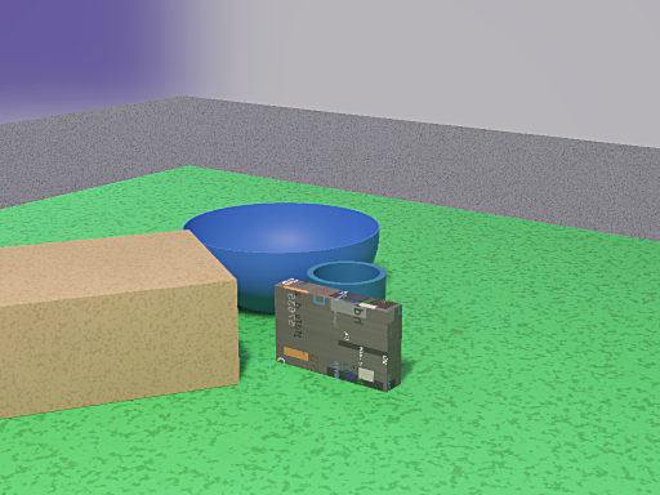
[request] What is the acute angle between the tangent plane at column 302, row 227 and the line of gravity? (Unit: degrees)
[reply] About 16 deg
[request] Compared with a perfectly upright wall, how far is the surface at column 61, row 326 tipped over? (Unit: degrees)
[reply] About 0 deg
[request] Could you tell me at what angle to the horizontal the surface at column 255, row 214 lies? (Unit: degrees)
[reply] About 86 deg
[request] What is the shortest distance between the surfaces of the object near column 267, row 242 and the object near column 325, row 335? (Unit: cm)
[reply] About 4.8 cm
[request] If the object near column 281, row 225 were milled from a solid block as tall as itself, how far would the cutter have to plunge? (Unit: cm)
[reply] About 5.5 cm
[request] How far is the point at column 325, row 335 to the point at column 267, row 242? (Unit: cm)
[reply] About 24.5 cm
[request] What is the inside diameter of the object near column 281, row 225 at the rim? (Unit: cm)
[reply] About 16.1 cm
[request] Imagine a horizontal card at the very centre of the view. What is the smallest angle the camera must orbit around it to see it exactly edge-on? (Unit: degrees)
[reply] About 16 deg
